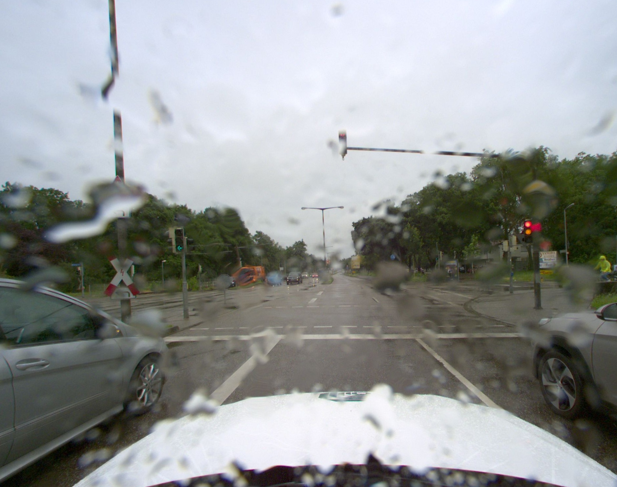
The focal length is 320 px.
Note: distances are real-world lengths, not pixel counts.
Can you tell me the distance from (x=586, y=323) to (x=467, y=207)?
140ft

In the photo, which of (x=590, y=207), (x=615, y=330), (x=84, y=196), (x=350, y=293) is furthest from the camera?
(x=590, y=207)

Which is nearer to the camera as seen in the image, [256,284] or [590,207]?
[590,207]

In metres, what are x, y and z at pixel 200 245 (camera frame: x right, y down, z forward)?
(-21.90, 0.55, 68.57)

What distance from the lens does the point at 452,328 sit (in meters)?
8.06

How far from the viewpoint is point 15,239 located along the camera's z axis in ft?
155

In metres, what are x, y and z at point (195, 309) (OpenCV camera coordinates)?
(-4.92, 2.90, 14.40)

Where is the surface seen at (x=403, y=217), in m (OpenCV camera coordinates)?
(13.72, -3.65, 44.89)

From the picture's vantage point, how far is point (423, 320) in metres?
9.48

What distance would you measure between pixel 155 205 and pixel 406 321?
26.2 feet

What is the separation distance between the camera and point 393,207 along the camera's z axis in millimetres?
46118

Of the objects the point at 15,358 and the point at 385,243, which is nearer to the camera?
the point at 15,358

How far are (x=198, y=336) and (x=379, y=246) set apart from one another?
140 ft

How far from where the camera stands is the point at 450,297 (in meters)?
16.1

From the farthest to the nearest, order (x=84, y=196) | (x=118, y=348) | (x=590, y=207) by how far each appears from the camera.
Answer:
1. (x=590, y=207)
2. (x=84, y=196)
3. (x=118, y=348)

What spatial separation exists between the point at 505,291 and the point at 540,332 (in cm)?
1703

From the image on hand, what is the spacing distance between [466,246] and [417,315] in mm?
33348

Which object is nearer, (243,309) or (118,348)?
(118,348)

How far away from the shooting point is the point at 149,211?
9395 mm

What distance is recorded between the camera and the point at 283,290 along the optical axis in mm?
26840

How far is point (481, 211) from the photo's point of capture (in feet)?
139

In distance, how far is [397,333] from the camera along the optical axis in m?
7.47

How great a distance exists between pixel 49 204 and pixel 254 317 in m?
73.1
